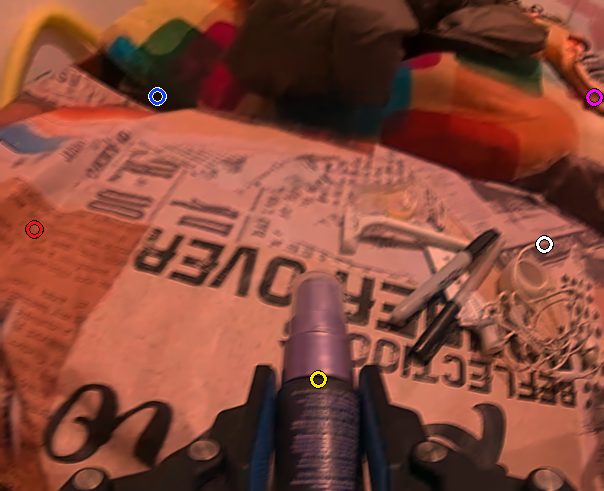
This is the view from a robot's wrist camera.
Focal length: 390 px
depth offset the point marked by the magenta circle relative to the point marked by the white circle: 193 mm
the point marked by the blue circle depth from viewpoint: 578 mm
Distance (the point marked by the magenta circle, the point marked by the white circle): 442 mm
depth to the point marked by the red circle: 264 mm
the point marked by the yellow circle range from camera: 103 mm
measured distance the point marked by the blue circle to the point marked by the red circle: 391 mm
